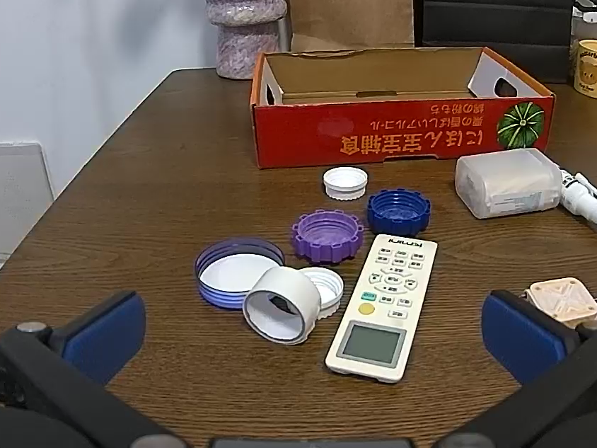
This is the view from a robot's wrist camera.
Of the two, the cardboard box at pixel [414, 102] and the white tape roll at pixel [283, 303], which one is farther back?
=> cardboard box
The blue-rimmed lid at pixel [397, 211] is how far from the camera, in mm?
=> 447
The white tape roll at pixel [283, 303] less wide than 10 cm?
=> Yes
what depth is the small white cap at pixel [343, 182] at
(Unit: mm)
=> 481
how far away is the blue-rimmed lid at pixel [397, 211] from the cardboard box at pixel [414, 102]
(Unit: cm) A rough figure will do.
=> 13
